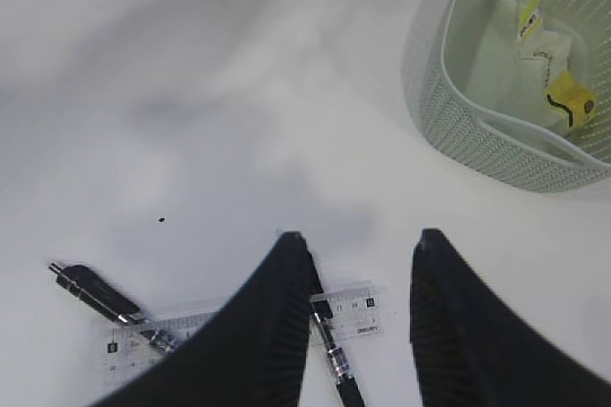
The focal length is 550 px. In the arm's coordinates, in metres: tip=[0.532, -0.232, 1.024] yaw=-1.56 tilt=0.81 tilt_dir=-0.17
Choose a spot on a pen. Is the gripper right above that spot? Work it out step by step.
Pen: pixel (340, 362)
Spot straight below the gripper: (276, 311)
Error right in the picture ≈ 0.038 m
Error up in the picture ≈ -0.029 m
Picture right, in the arm's axes = (cos(yaw), sin(yaw)) = (cos(-1.56), sin(-1.56)) = (0.011, -1.000)
Picture up, in the arm's axes = (-sin(yaw), cos(yaw)) = (1.000, 0.011)
Move = error right × picture right + error up × picture up = 0.038 × (0.011, -1.000) + (-0.029) × (1.000, 0.011) = (-0.029, -0.038) m
Goal = tip + move = (0.532, -0.232) + (-0.029, -0.038) = (0.503, -0.270) m
Length of the move = √((-0.029)² + (-0.038)²) = 0.048 m
Lined up (within 0.02 m)? 0.048 ≥ 0.02, so no
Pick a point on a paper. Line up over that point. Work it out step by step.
Paper: pixel (553, 79)
Spot straight below the gripper: (276, 311)
Error right in the picture ≈ 0.219 m
Error up in the picture ≈ 0.181 m
Picture right, in the arm's axes = (cos(yaw), sin(yaw)) = (cos(-1.56), sin(-1.56)) = (0.011, -1.000)
Picture up, in the arm's axes = (-sin(yaw), cos(yaw)) = (1.000, 0.011)
Move = error right × picture right + error up × picture up = 0.219 × (0.011, -1.000) + 0.181 × (1.000, 0.011) = (0.183, -0.217) m
Goal = tip + move = (0.532, -0.232) + (0.183, -0.217) = (0.715, -0.449) m
Length of the move = √(0.183² + (-0.217)²) = 0.284 m
Already lined up (within 0.02 m)? 0.284 ≥ 0.02, so no
